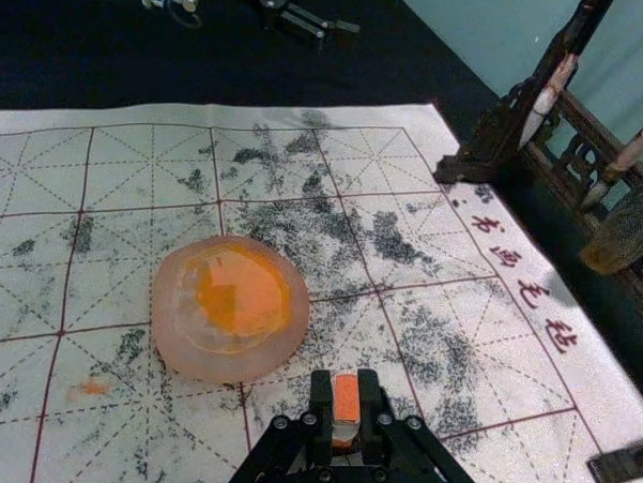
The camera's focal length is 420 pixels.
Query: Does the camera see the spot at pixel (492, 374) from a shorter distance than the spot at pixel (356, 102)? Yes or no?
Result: Yes
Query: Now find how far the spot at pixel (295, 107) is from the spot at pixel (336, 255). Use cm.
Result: 19.9 centimeters
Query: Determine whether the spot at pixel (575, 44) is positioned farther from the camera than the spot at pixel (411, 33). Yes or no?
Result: No
